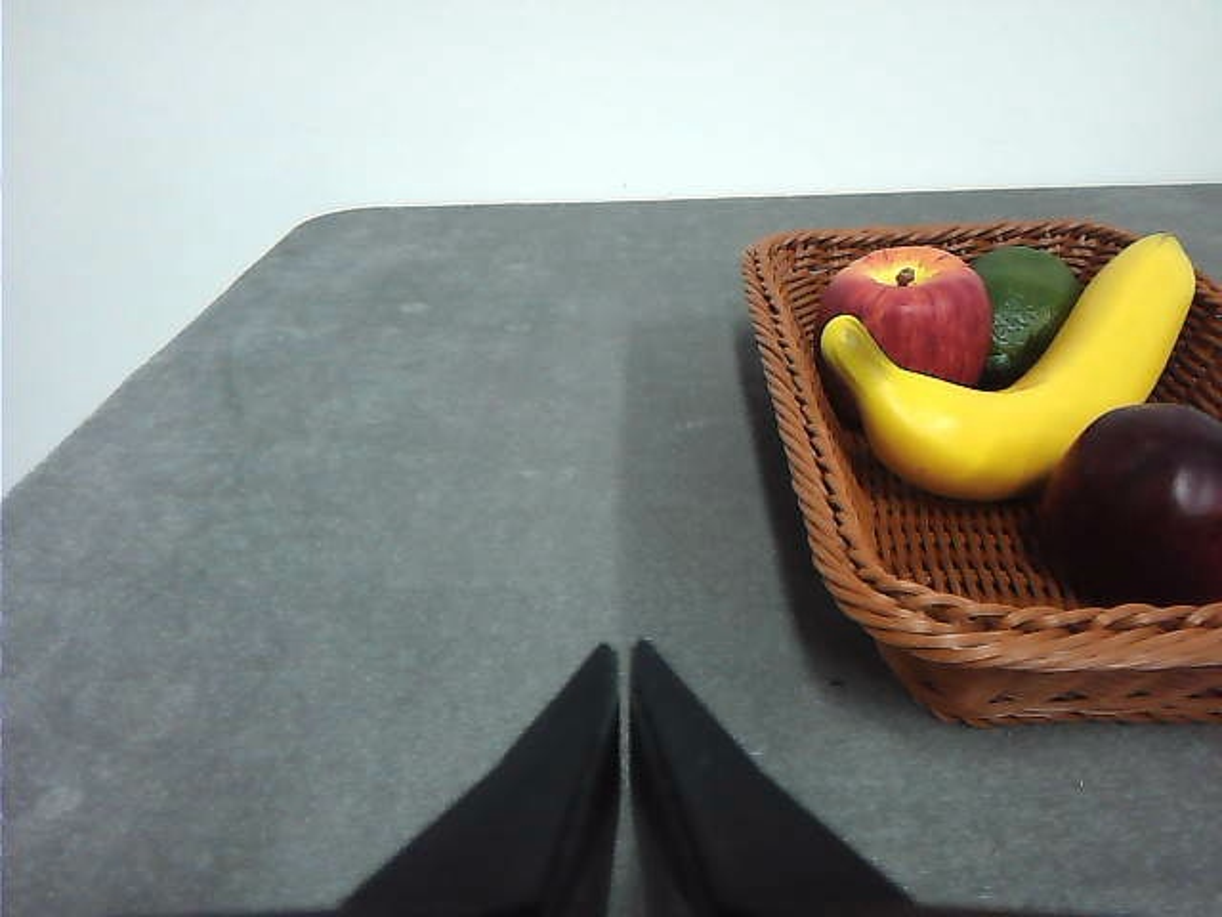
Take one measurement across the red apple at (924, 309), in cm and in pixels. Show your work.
Actual size ≈ 6.5 cm
Opposite edges: (828, 286), (992, 326)
Size in pixels = √((992 − 828)² + (326 − 286)²) = 169 px
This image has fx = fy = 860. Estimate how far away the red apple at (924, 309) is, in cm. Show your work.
Depth = focal length × actual size / size in pixels = 860 × 6.5 / 169 = 33.1 cm
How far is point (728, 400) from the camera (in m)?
0.422
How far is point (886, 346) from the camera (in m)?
0.332
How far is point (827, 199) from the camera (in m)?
0.686
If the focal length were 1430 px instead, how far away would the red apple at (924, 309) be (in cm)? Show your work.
Depth = focal length × actual size / size in pixels = 1430 × 6.5 / 169 = 55.0 cm
